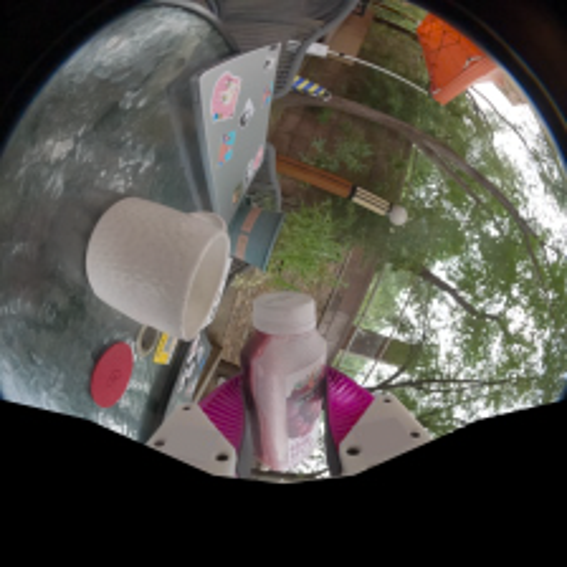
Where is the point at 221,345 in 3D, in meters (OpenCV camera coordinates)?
(-1.080, 1.080, 3.565)

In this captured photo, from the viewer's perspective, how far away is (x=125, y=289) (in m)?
0.114

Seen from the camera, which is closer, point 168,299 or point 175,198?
point 168,299

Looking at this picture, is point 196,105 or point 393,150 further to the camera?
point 393,150

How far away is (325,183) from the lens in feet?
7.210

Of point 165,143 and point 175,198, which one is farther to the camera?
point 175,198

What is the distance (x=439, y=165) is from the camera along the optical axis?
7.029 ft

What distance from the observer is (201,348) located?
513 mm

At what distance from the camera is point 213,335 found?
3.516m

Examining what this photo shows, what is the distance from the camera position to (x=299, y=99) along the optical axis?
7.189 ft

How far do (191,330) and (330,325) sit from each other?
338.8cm

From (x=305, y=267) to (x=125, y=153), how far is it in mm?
430

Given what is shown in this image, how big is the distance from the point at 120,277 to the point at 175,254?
0.044 meters

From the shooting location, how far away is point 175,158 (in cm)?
18.1

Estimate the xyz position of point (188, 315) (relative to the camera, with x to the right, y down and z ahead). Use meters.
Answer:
(-0.077, 0.026, 0.163)

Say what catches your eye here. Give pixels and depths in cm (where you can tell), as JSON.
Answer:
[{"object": "pink bottle", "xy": [282, 380]}, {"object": "white cup", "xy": [158, 261], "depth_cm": 11.4}, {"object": "small red lid", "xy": [115, 375], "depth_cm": 17.6}]

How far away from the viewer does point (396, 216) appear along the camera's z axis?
83.70 inches

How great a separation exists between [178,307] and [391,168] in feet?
9.936
